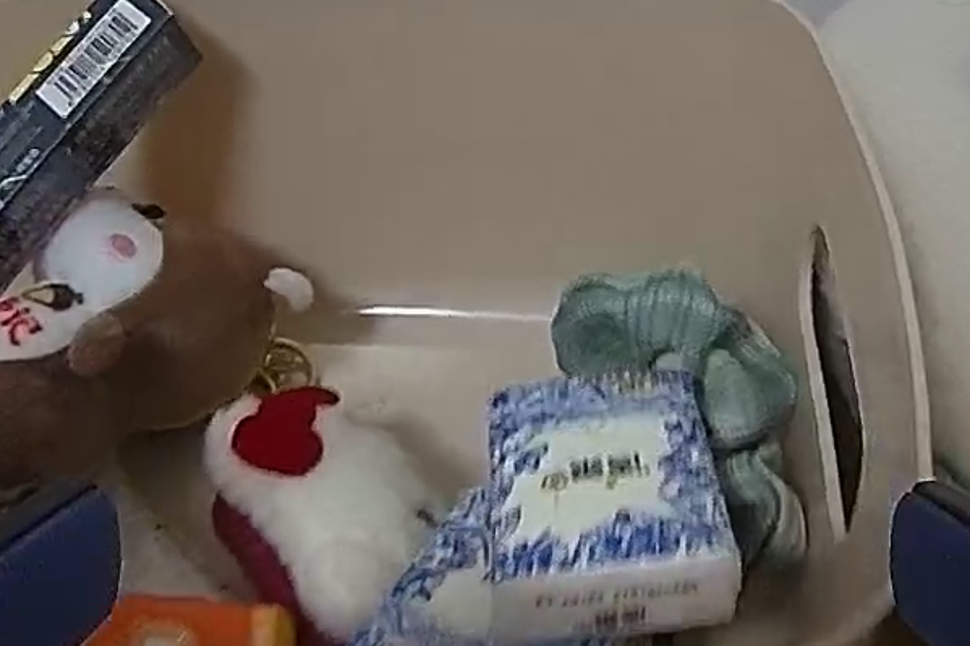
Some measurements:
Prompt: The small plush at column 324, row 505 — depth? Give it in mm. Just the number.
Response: 265

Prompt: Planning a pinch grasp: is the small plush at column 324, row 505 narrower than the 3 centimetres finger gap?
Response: No

